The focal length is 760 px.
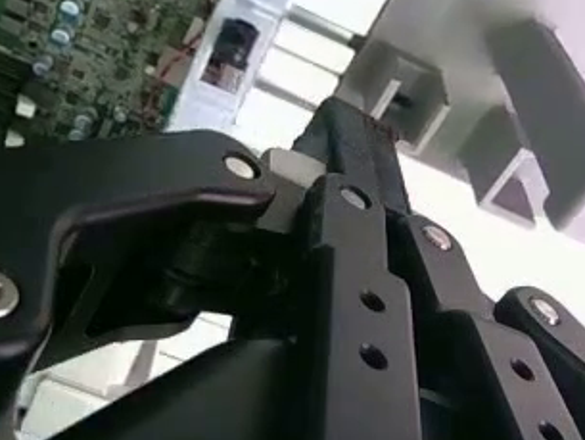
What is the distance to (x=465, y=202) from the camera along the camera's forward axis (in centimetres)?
41.6

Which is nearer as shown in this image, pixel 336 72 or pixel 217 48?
pixel 217 48

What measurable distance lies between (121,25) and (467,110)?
0.569 feet

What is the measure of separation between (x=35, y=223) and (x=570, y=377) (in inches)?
2.94

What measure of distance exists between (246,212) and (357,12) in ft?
0.89

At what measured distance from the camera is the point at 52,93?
364mm

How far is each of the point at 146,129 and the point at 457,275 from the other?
0.29m

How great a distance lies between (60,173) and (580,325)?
0.263ft

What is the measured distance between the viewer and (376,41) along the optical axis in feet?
1.18

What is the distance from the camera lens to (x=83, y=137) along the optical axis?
0.38 m

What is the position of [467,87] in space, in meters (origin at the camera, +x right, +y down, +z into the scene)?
(0.086, -0.066, 0.372)

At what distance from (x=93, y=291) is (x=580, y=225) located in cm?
19.1

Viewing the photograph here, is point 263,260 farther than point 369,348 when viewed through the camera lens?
Yes

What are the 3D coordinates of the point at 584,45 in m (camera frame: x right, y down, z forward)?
(0.139, -0.083, 0.356)

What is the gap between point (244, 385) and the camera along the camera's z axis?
0.08 m

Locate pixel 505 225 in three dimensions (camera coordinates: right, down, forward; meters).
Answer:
(0.119, 0.003, 0.423)

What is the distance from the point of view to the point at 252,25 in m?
0.19

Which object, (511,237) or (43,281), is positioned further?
(511,237)

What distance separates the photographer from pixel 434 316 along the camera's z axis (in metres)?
0.11

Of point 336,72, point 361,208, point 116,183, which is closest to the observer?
point 116,183

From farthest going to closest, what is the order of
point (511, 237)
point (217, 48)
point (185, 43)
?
point (511, 237) > point (185, 43) > point (217, 48)

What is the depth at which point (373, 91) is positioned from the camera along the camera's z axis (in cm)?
35.2

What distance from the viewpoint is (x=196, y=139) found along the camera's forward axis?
4.48 inches
